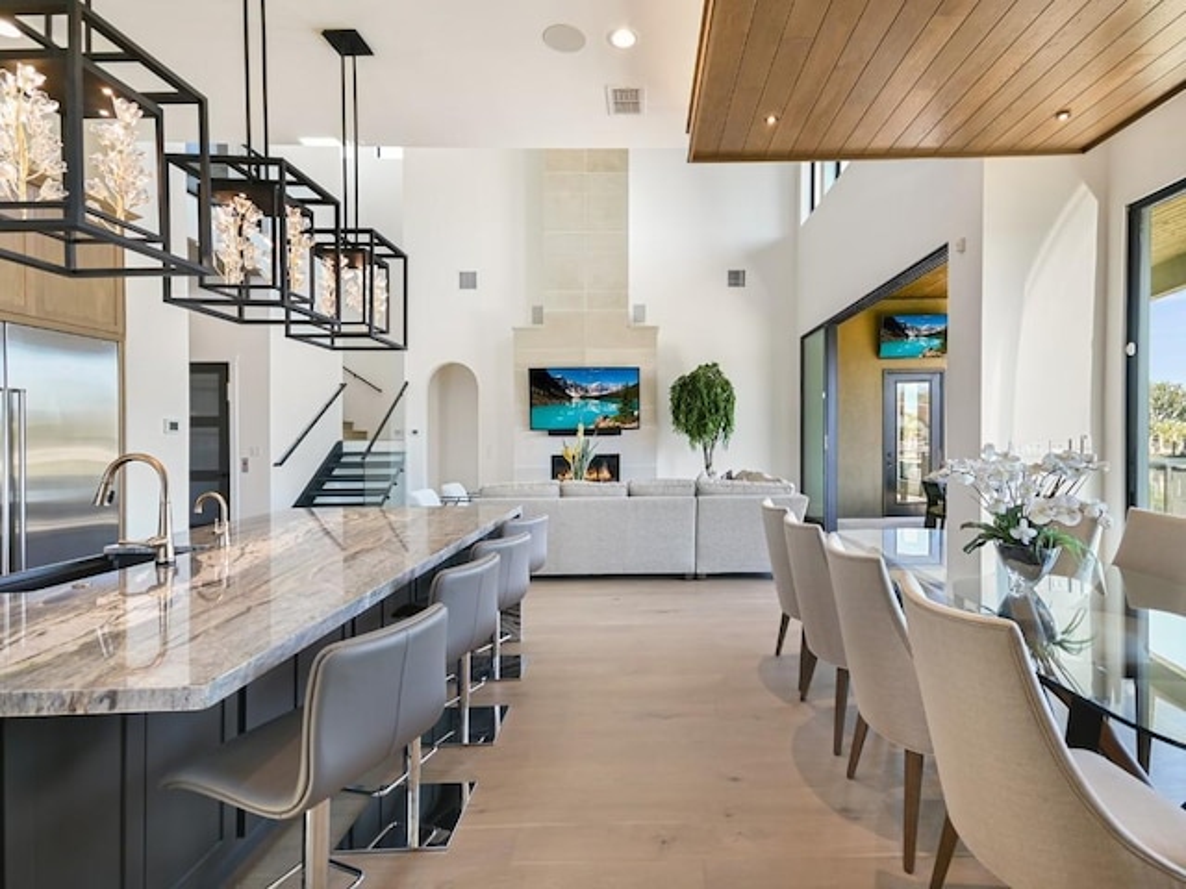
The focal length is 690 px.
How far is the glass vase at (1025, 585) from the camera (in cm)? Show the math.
Edge pixels: (1032, 547), (1030, 647)
True size ~ 33.7 cm
Apparent size = sqrt((1032 - 1030)**2 + (647 - 547)**2) = 100 px
Distance from the camera = focal length * true size / apparent size = 690 * 33.7 / 100 = 232.5 cm
